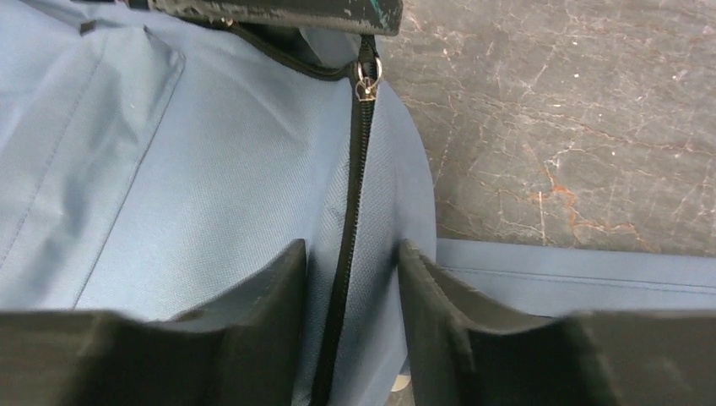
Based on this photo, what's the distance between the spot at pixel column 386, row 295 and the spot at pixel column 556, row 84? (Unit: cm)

22.6 centimetres or so.

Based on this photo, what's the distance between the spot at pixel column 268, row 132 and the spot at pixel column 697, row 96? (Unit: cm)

29.2 centimetres or so.

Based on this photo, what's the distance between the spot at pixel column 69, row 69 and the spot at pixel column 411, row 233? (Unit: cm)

21.3 centimetres or so.

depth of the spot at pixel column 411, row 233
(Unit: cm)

Close to 15.6 centimetres.

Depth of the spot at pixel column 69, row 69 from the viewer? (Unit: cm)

Looks like 20.6 centimetres.

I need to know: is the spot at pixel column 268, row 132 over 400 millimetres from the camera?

no

